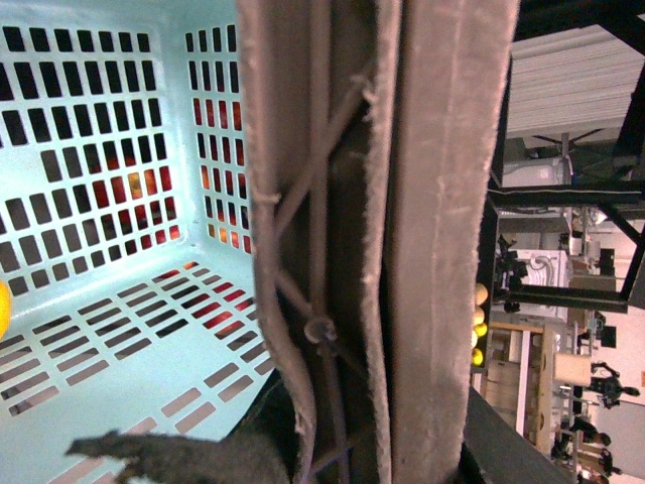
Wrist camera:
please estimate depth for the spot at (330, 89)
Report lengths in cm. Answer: approximately 7.3 centimetres
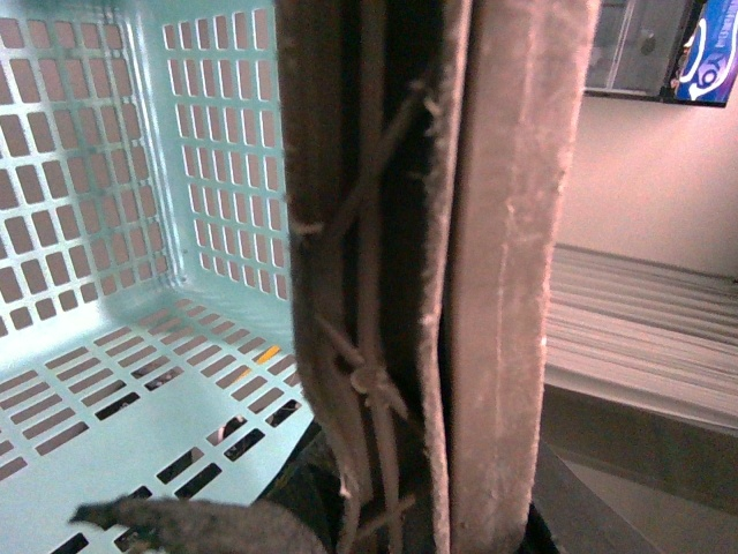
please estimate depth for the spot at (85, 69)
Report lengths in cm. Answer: approximately 27.7 centimetres
